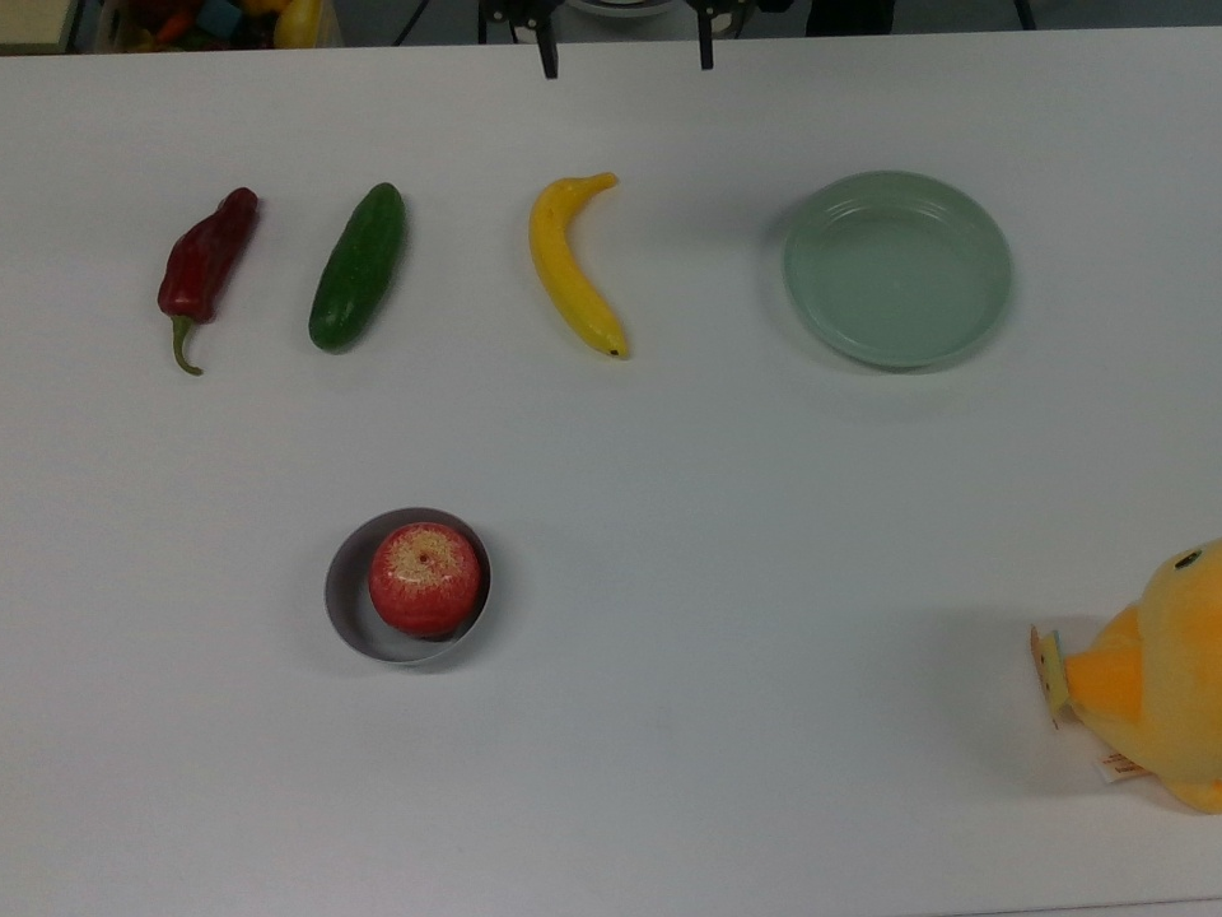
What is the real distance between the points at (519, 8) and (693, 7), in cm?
9.7
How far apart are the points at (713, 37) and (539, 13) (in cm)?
10.1
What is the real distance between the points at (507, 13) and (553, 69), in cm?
4.8
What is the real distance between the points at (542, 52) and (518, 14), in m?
0.03
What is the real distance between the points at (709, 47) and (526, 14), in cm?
10.8
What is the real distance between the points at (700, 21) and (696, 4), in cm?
1.4
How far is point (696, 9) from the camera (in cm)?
63.7
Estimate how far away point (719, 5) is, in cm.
64.2
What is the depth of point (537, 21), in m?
0.64
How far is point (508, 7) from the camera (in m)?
0.64
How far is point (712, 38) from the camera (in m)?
0.66
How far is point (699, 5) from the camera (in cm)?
63.5
